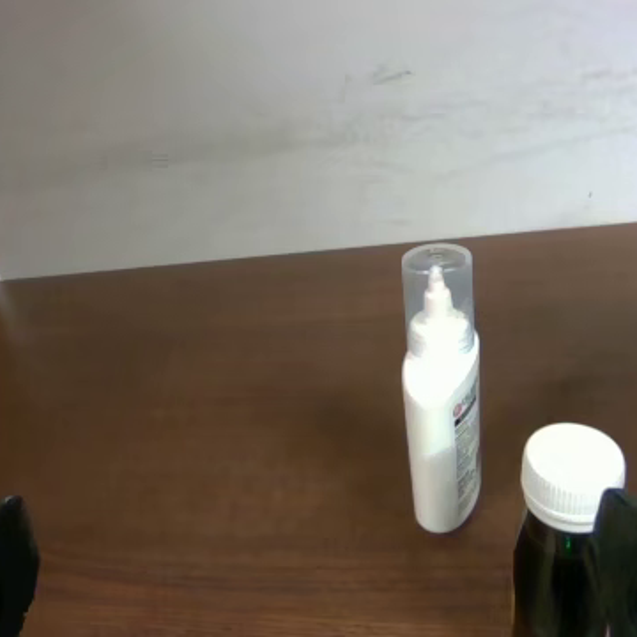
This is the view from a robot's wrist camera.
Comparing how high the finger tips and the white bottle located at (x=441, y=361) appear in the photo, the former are lower.
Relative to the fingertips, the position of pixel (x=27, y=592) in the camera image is lower.
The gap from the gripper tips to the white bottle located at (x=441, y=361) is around 16 cm.
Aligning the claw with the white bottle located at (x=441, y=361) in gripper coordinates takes 5 cm right and 5 cm down.
